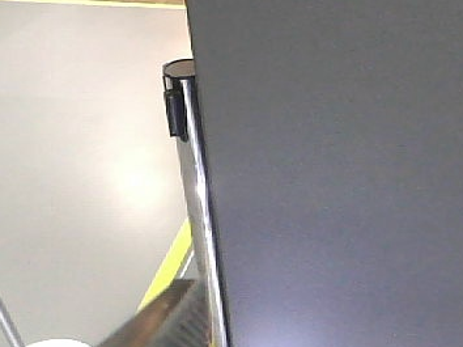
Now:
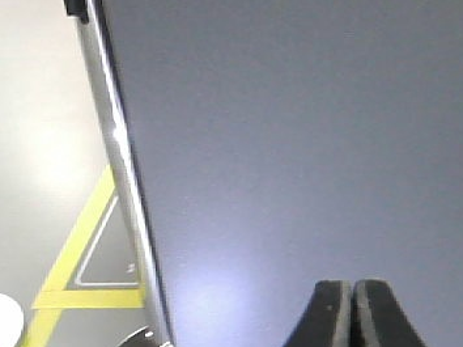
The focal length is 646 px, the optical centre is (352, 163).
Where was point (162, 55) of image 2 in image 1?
[259, 249]
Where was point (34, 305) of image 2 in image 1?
out of view
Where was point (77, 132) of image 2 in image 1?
[161, 180]
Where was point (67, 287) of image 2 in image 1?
hidden
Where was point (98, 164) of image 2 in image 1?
[178, 214]
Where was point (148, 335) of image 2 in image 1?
out of view
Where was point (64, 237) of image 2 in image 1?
[144, 288]
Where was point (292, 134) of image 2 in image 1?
[367, 315]
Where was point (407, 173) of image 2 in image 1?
out of view
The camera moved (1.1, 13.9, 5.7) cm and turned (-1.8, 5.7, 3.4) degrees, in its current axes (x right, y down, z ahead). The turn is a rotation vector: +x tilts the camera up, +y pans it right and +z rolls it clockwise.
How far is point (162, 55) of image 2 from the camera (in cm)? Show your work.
Same point in image 1: (259, 249)
Lens distortion: small
Without the rotation = (259, 249) rotated by (1.8, -5.7, -3.4) degrees = (198, 237)
Shift in y = 237 - 55 = 182 px
Pixels from centre = 237 - 163 = 74 px
Depth = (focal length * move down - pixels from centre * move ahead) / shift = (646 * 13.9 - 74 * 5.7) / 182 = (8979.4 - 421.8) / 182 = 8557.6 / 182 = 47.0 cm
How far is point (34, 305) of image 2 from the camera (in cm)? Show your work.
Same point in image 1: out of view, so can't triangulate
Estimated depth: about 150.2 cm
